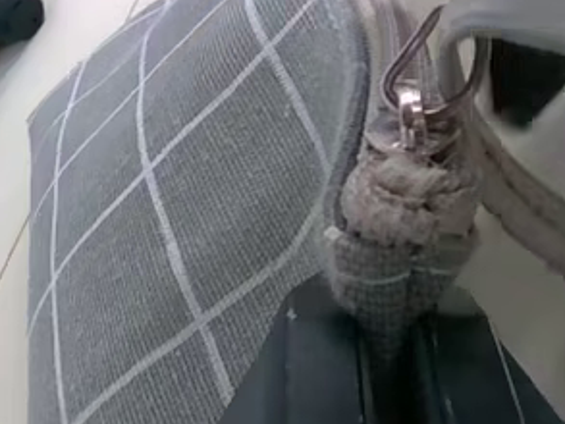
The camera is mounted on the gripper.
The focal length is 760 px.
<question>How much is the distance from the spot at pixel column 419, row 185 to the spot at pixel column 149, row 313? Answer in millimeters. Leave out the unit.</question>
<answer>76</answer>
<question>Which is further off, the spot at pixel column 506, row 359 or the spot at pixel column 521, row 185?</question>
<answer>spot at pixel column 521, row 185</answer>
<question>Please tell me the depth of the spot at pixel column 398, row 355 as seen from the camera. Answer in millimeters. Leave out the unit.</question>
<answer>74</answer>
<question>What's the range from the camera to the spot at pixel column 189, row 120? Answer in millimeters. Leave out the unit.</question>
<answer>155</answer>
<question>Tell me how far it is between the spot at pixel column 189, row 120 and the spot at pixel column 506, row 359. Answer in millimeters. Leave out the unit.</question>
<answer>100</answer>
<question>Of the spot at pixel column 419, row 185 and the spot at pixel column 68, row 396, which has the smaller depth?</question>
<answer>spot at pixel column 419, row 185</answer>
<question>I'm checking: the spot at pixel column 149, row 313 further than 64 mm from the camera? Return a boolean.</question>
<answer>True</answer>
